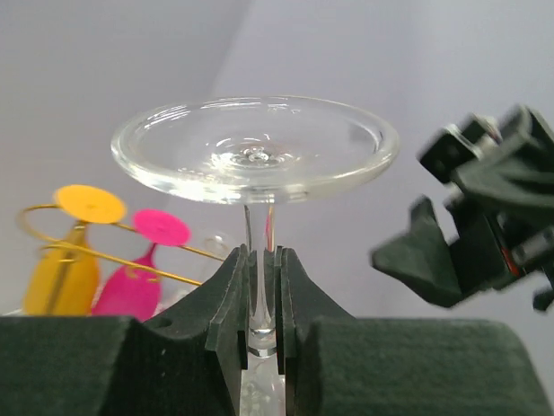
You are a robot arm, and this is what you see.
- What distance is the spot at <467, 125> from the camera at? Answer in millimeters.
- 305mm
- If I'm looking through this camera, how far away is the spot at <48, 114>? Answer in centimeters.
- 49.3cm
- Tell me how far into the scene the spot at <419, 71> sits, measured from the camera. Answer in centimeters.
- 54.4cm
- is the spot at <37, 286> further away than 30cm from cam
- yep
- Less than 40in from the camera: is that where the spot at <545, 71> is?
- yep
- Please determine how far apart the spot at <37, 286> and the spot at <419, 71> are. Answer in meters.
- 0.610m
